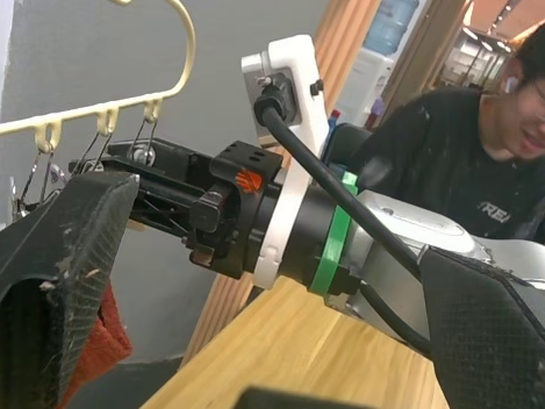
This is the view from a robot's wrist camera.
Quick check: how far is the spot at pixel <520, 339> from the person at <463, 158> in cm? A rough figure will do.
Just about 92 centimetres.
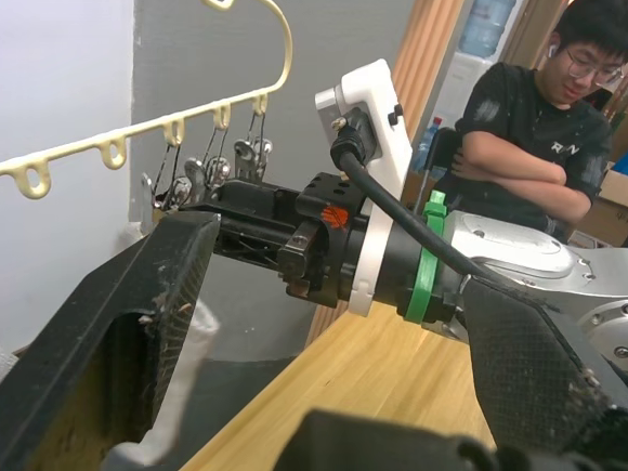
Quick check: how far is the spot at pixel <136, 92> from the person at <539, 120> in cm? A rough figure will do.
Just about 97 centimetres.
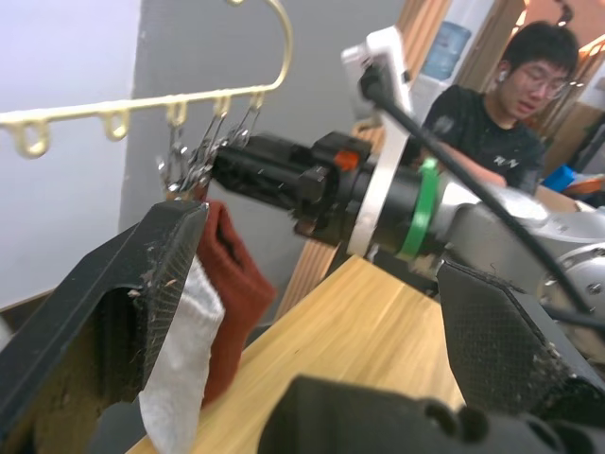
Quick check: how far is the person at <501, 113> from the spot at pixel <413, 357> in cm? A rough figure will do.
Just about 89 centimetres.
